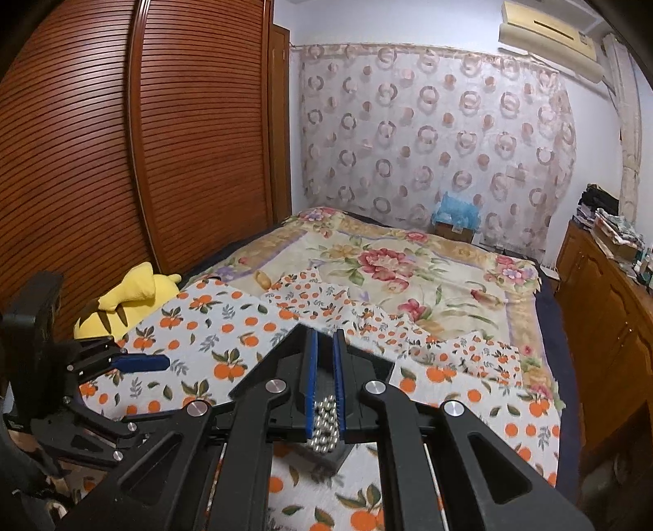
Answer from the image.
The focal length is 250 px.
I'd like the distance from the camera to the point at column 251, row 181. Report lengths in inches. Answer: 47.1 inches
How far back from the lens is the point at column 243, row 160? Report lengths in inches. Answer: 43.7 inches
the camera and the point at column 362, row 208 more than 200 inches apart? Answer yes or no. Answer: no
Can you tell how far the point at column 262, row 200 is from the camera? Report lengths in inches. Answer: 52.0 inches
